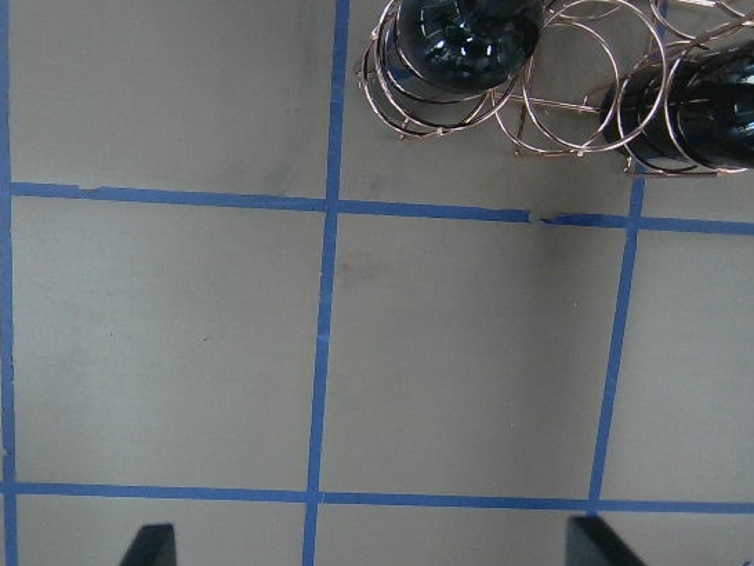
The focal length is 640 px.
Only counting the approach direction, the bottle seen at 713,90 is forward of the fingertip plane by 20.0cm.
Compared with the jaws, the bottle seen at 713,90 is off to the right.
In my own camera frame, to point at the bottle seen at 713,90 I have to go up.
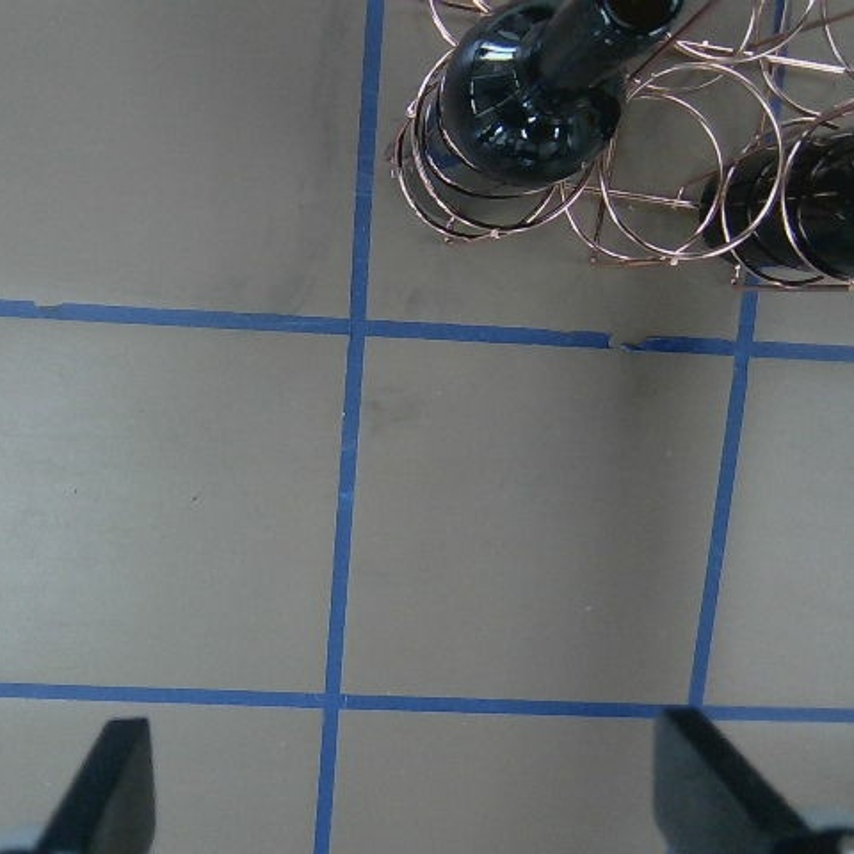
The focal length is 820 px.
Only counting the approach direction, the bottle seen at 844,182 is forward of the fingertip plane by 20.3cm.
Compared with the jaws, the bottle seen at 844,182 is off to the right.
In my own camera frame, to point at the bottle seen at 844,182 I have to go up.
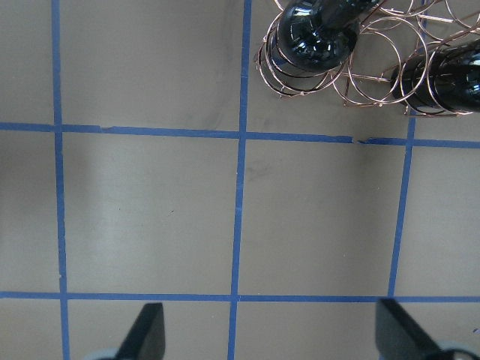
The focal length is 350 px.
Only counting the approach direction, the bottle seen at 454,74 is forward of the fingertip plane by 18.8cm.
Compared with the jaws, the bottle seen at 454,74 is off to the right.
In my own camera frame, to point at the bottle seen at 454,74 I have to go up.
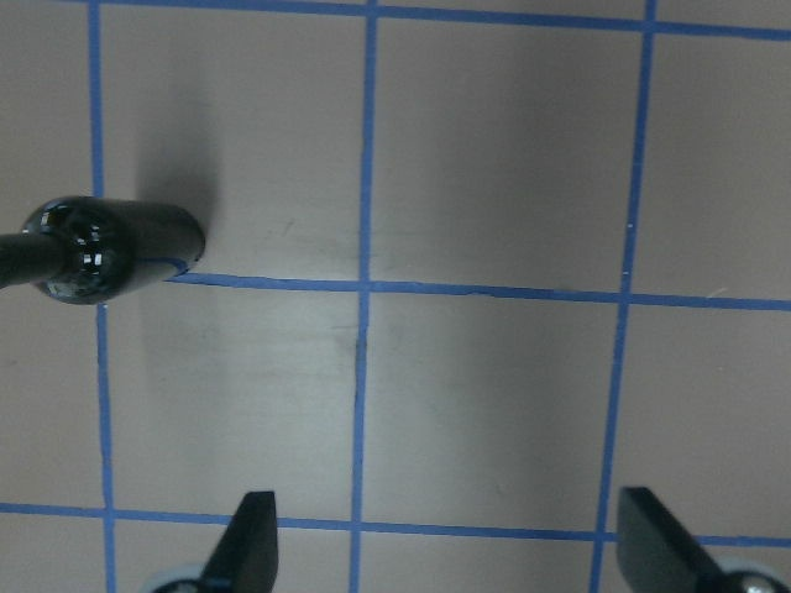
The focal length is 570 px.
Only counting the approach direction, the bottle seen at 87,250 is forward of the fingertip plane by 20.2cm.
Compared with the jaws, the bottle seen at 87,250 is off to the left.
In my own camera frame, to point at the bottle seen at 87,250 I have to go up.
